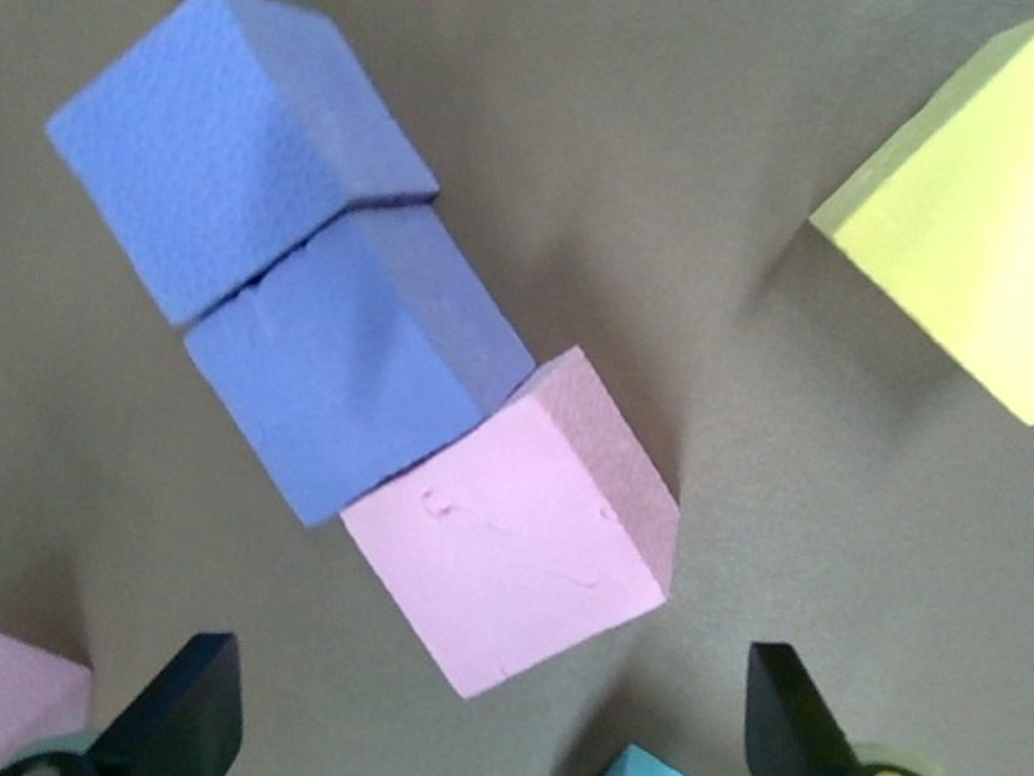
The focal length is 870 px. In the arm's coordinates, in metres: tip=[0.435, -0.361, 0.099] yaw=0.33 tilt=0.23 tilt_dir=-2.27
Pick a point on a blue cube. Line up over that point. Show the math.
Blue cube: pixel (239, 127)
Going straight down, the gripper lands at: (547, 573)
Gap right in the picture ≈ -0.070 m
Gap up in the picture ≈ 0.107 m
Picture right, in the arm's axes = (cos(yaw), sin(yaw)) = (cos(0.33), sin(0.33)) = (0.946, 0.324)
Picture up, in the arm's axes = (-sin(yaw), cos(yaw)) = (-0.324, 0.946)
Move = gap right × picture right + gap up × picture up = -0.070 × (0.946, 0.324) + 0.107 × (-0.324, 0.946) = (-0.101, 0.079) m
Target = tip + move = (0.435, -0.361) + (-0.101, 0.079) = (0.334, -0.282) m
Distance to move = √((-0.101)² + 0.079²) = 0.128 m
Lined up already (within 0.02 m)? 0.128 ≥ 0.02, so no
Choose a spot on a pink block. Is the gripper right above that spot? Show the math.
Pink block: pixel (521, 541)
Going straight down, the gripper lands at: (547, 573)
Gap right in the picture ≈ -0.006 m
Gap up in the picture ≈ 0.007 m
Picture right, in the arm's axes = (cos(yaw), sin(yaw)) = (cos(0.33), sin(0.33)) = (0.946, 0.324)
Picture up, in the arm's axes = (-sin(yaw), cos(yaw)) = (-0.324, 0.946)
Move = gap right × picture right + gap up × picture up = -0.006 × (0.946, 0.324) + 0.007 × (-0.324, 0.946) = (-0.008, 0.005) m
Target = tip + move = (0.435, -0.361) + (-0.008, 0.005) = (0.427, -0.356) m
Distance to move = √((-0.008)² + 0.005²) = 0.009 m
Lined up (within 0.02 m)? 0.009 < 0.02, so yes
